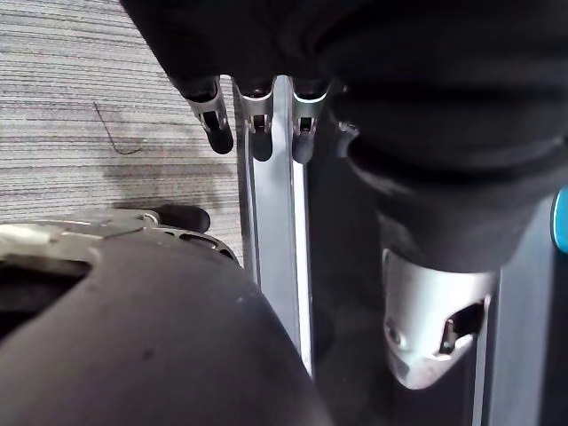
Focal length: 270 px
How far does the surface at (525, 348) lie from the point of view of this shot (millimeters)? Approx. 202 millimeters.
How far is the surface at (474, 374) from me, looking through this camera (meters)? Approx. 0.194 meters.
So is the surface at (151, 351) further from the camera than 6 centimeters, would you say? Yep.
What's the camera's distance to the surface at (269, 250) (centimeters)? Approx. 51.2 centimeters.
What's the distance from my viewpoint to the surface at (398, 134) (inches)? Approx. 2.3 inches.
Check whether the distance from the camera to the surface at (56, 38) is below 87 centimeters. Yep.
